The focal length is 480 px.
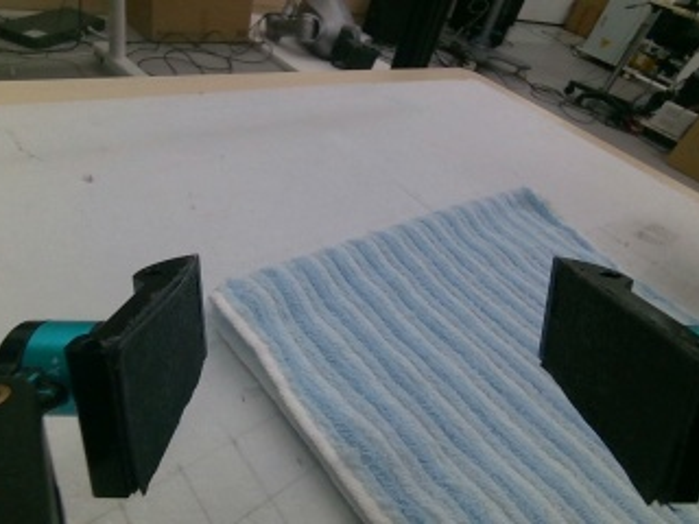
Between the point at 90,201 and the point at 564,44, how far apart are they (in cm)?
489.3

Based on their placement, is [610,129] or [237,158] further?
[610,129]

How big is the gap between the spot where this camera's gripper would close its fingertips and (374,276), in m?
0.14

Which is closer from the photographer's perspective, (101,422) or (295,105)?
(101,422)

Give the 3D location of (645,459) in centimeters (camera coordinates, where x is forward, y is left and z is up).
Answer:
(7.4, -4.5, -3.0)

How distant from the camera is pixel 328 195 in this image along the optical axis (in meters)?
0.31

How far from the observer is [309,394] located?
0.19 metres

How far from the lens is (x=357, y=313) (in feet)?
0.76

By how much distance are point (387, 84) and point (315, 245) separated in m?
0.32

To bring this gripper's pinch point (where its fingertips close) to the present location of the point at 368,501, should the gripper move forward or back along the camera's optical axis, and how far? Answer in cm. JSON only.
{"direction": "forward", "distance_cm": 4.9}

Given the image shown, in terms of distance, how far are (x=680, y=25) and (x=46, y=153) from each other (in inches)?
165.81

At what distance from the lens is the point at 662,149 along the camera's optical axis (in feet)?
9.22

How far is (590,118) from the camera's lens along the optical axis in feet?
9.52

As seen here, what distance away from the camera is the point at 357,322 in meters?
0.23

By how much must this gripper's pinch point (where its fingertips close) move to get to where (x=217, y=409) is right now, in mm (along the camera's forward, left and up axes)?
(60, 53, -47)

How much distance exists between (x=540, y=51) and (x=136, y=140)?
14.143 feet

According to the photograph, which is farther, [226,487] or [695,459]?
[226,487]

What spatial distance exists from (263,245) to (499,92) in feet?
1.57

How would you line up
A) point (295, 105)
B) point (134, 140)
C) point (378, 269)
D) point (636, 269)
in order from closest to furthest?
point (378, 269) < point (134, 140) < point (636, 269) < point (295, 105)

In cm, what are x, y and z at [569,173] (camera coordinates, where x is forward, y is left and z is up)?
(45.7, -20.7, 8.4)

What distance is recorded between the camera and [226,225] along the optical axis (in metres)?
0.26

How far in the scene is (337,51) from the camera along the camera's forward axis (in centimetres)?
226.5

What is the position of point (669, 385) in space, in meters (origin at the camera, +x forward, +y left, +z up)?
(0.069, -0.046, -0.018)

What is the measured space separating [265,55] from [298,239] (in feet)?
7.49

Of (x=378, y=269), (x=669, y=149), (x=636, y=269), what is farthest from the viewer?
(x=669, y=149)

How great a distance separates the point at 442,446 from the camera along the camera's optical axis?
189mm

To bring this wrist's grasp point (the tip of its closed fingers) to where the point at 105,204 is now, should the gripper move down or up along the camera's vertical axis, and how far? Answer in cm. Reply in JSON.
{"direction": "up", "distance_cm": 3.8}
